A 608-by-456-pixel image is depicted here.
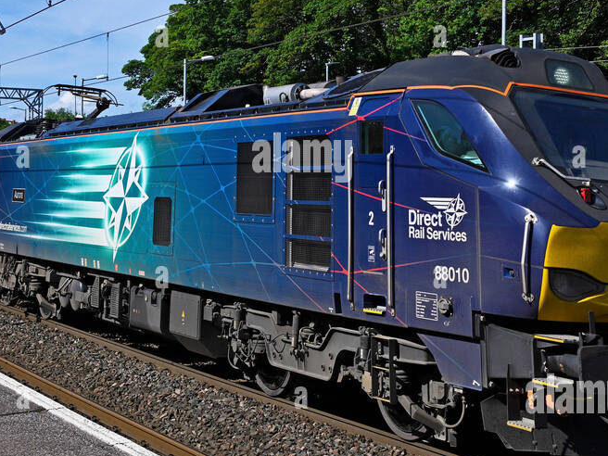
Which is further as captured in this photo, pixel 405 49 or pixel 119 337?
pixel 405 49

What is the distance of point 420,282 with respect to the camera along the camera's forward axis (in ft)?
25.8

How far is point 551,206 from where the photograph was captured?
6.88m

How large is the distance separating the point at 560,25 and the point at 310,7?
15810mm

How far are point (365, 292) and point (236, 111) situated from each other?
3283mm

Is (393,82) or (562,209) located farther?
(393,82)

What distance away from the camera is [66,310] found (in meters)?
17.1

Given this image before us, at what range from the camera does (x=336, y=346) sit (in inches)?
359

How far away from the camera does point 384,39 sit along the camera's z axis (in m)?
46.5

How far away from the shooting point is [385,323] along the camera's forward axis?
323 inches

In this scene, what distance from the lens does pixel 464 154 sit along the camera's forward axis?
7.49 metres

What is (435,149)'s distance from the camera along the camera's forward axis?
768cm

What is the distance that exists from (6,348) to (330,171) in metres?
8.01

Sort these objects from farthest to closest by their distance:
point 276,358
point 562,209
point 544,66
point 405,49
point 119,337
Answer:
point 405,49, point 119,337, point 276,358, point 544,66, point 562,209

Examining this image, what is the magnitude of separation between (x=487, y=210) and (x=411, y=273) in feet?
3.46

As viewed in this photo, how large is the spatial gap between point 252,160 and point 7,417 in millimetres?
3872

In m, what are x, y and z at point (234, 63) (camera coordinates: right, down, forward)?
(-4.26, -10.03, 52.35)

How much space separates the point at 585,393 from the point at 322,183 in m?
3.52

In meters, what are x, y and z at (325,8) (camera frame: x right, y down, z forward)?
(1.19, -11.93, 46.65)

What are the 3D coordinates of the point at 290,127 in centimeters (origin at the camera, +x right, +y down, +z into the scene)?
(-15, -111, 950)

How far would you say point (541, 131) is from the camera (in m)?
7.47

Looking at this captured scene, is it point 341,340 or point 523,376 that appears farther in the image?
point 341,340

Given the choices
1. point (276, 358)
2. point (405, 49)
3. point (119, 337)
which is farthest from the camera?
point (405, 49)
